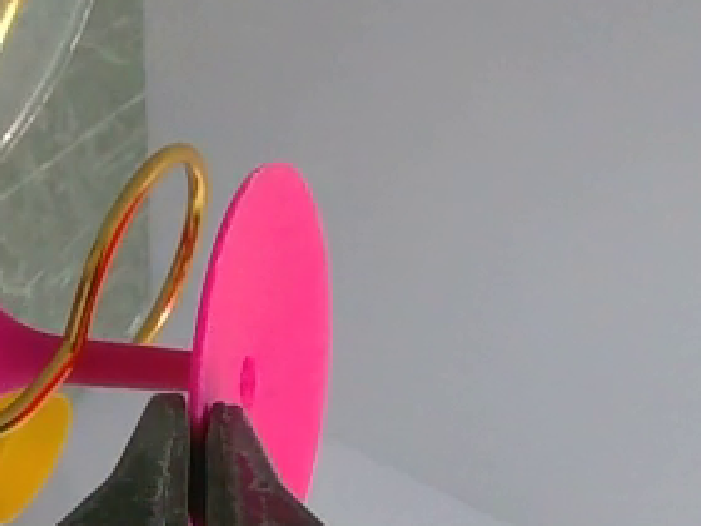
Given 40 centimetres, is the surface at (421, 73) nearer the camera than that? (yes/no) no
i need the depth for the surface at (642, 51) approx. 64.4 centimetres
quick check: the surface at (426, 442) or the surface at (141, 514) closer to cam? the surface at (141, 514)
